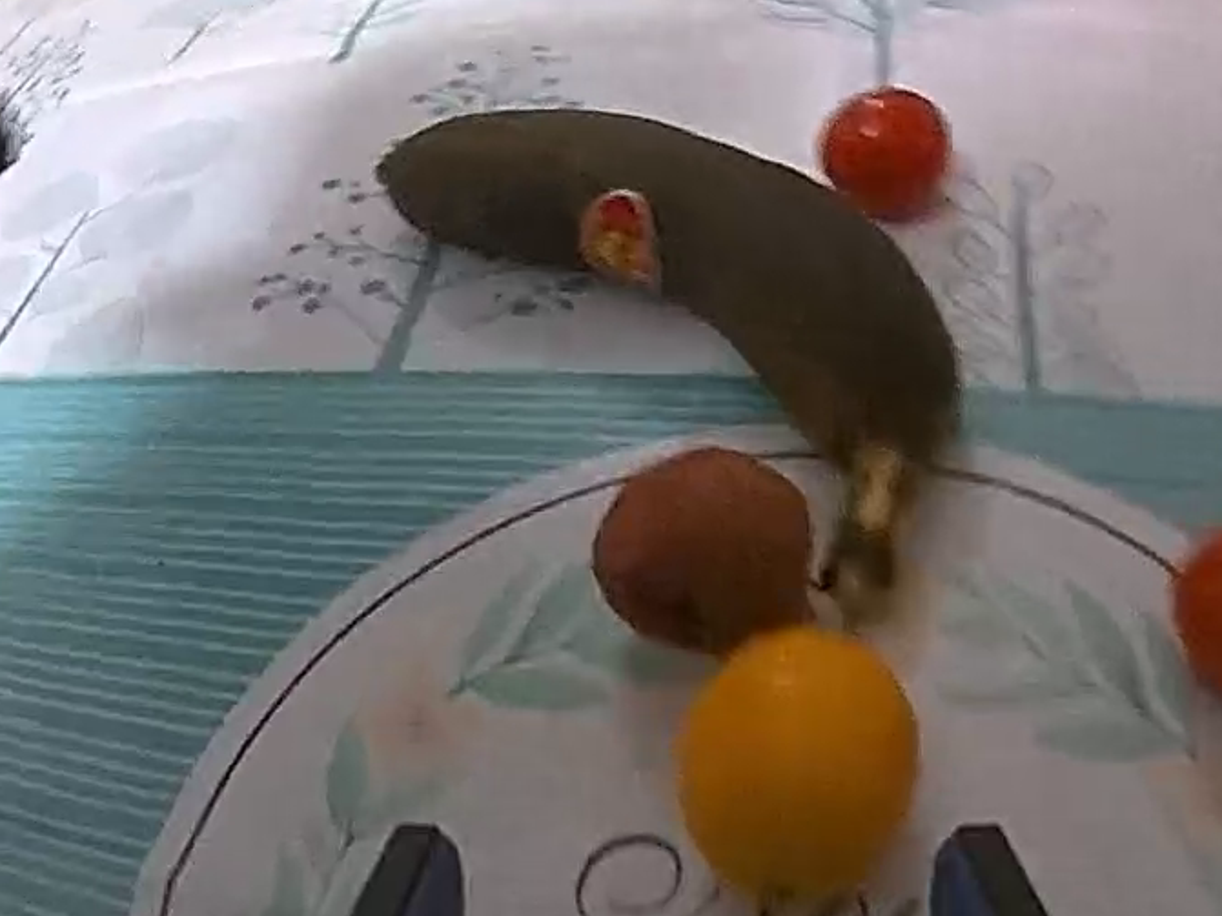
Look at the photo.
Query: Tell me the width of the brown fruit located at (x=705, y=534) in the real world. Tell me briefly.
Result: The breadth of the brown fruit located at (x=705, y=534) is about 32 mm.
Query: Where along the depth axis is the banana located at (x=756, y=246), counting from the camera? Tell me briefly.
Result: From the viewpoint of this photo, the banana located at (x=756, y=246) is 188 mm away.
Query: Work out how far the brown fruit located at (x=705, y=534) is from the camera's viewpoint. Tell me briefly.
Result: The z-distance from the camera to the brown fruit located at (x=705, y=534) is 158 mm.
